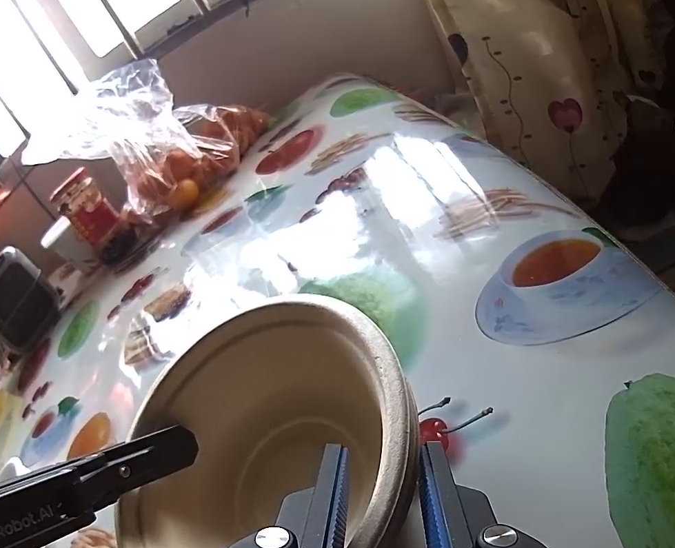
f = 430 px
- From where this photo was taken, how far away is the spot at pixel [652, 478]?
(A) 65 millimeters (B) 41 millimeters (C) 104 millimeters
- (C)
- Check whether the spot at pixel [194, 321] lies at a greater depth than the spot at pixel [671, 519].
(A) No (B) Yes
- (B)
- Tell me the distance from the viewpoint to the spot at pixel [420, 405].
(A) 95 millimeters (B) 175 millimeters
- (B)
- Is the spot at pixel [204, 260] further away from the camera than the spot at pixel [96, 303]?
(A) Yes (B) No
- (B)
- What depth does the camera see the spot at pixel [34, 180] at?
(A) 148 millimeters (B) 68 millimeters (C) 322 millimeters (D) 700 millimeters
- (D)
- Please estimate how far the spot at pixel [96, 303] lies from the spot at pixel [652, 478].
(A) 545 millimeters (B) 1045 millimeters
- (A)
